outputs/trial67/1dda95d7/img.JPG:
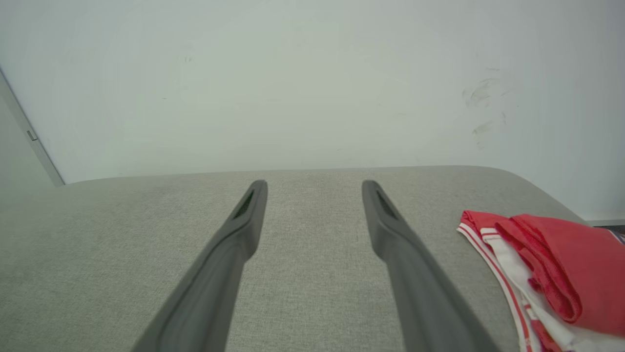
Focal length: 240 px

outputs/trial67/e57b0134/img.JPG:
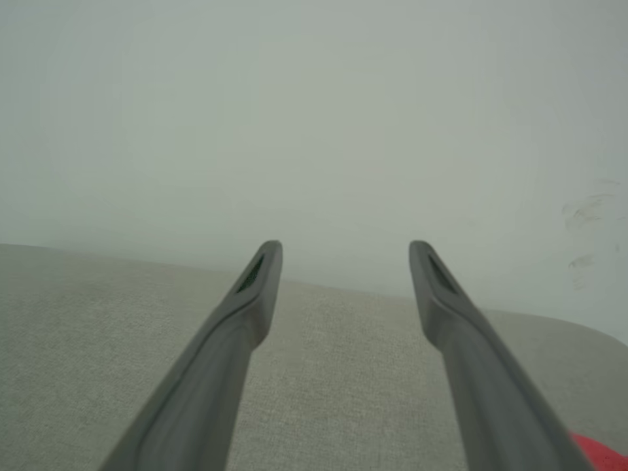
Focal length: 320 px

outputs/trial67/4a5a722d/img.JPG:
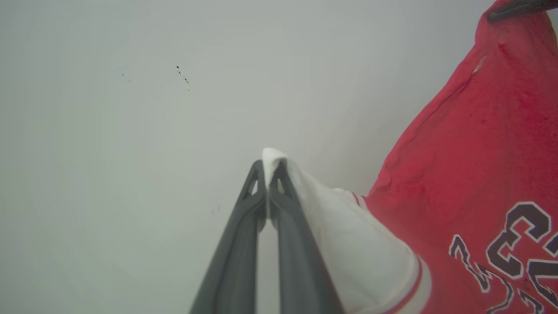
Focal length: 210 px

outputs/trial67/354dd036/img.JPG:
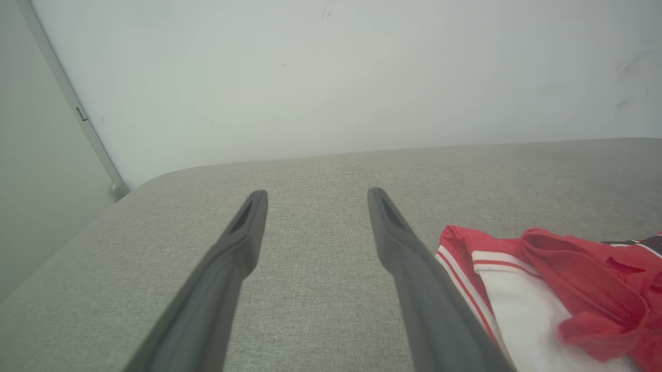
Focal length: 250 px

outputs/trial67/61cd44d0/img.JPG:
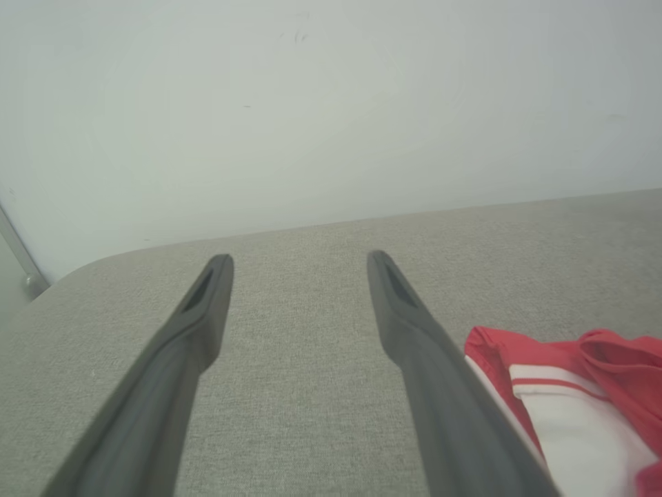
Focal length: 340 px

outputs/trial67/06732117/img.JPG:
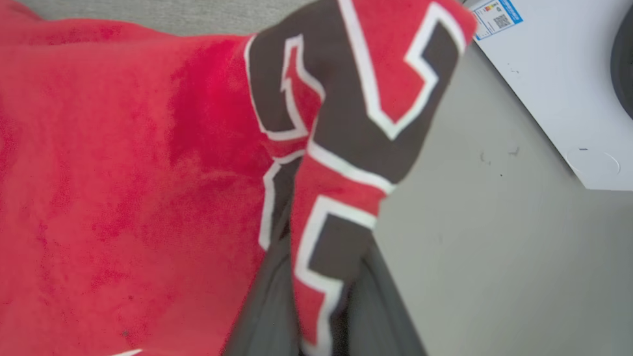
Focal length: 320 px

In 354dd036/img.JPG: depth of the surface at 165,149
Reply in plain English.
The surface at 165,149 lies at roughly 71.2 centimeters from the camera.
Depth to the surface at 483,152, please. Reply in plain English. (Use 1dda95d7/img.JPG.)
The depth at the surface at 483,152 is 63.6 centimeters.
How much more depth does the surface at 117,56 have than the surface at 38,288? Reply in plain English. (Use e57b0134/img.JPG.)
The depth offset of the surface at 117,56 relative to the surface at 38,288 is 16.2 centimeters.
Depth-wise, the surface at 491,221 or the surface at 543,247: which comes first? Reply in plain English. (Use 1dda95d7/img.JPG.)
The surface at 491,221 and the surface at 543,247 differ in depth, and the closer of them is the surface at 543,247.
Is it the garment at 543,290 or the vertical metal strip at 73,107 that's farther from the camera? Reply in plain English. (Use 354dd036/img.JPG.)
Of the garment at 543,290 and the vertical metal strip at 73,107, the more remote from the camera is the vertical metal strip.
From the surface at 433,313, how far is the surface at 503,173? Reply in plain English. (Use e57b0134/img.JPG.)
The distance separating the surface at 433,313 and the surface at 503,173 is roughly 53.1 centimeters.
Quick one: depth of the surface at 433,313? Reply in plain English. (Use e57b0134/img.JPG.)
The surface at 433,313 has a depth from the camera of 8.0 centimeters.
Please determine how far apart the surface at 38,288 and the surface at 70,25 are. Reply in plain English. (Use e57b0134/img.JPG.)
Going straight from the surface at 38,288 to the surface at 70,25 covers 49.7 centimeters.
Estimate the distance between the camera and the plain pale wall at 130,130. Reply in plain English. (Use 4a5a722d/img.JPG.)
The plain pale wall at 130,130 lies at roughly 38.3 centimeters from the camera.
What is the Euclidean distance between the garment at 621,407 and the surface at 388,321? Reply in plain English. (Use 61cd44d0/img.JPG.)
The 3D distance between the garment at 621,407 and the surface at 388,321 comes to 17.4 centimeters.
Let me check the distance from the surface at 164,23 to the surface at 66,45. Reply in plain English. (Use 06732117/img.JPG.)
The distance from the surface at 164,23 to the surface at 66,45 is 5.3 centimeters.
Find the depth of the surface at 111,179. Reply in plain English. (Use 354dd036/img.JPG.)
The z-distance from the camera to the surface at 111,179 is 74.0 centimeters.
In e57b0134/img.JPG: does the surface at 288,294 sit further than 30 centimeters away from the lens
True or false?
True
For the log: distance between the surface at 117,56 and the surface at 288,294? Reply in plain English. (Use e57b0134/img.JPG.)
The surface at 288,294 lies at a distance from the surface at 117,56 of about 54.7 centimeters.
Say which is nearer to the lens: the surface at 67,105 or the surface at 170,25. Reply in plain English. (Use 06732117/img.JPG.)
The surface at 67,105 and the surface at 170,25 differ in depth, and the closer of them is the surface at 67,105.
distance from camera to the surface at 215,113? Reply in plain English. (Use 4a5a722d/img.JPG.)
Along the camera's viewing axis, the surface at 215,113 is 41.1 centimeters out.
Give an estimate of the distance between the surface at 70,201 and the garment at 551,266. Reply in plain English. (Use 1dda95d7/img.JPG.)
Measured point to point, the surface at 70,201 and the garment at 551,266 are 76.3 centimeters apart.
